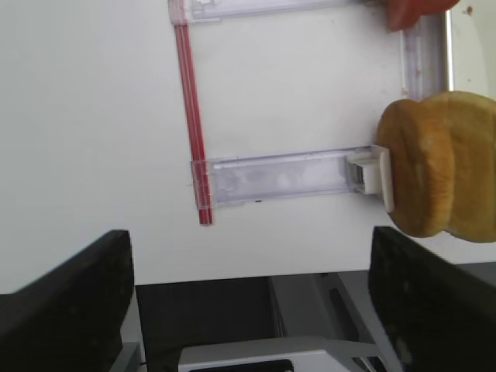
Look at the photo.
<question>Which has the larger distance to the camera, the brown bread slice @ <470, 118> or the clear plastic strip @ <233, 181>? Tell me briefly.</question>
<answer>I think the clear plastic strip.</answer>
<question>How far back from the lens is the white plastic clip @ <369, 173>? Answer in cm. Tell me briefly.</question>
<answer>Around 25.2 centimetres.</answer>
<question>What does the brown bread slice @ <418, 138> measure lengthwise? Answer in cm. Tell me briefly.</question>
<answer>8.2 centimetres end to end.</answer>
